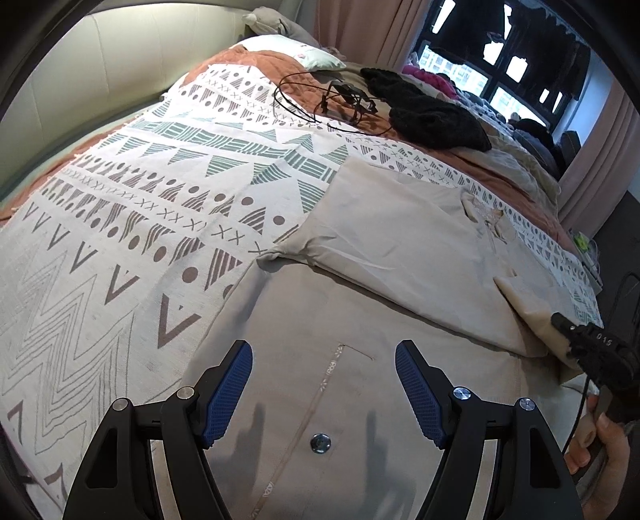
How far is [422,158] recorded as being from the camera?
0.55m

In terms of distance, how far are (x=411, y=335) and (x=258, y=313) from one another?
144 mm

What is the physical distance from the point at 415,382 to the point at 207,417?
0.07 meters

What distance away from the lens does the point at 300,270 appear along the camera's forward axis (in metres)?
0.23

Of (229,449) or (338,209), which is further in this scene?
(338,209)

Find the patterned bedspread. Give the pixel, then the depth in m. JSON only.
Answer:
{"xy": [120, 224], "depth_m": 0.209}

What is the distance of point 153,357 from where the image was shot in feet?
0.48

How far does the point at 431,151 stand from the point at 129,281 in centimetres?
78.1

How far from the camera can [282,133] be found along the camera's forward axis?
1.463 ft

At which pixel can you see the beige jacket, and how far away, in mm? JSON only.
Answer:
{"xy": [360, 304], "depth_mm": 228}

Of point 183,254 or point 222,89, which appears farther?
point 222,89

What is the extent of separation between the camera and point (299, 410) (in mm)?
151

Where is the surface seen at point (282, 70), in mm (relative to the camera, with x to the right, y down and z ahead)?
(-114, -617, 527)

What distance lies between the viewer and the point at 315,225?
10.11 inches

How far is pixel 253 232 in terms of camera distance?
249 millimetres

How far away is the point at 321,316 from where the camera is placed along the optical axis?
0.21m

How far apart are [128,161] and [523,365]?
26.86 inches

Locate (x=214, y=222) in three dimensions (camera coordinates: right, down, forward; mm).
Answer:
(-114, -60, 241)

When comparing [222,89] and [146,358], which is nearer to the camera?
[146,358]
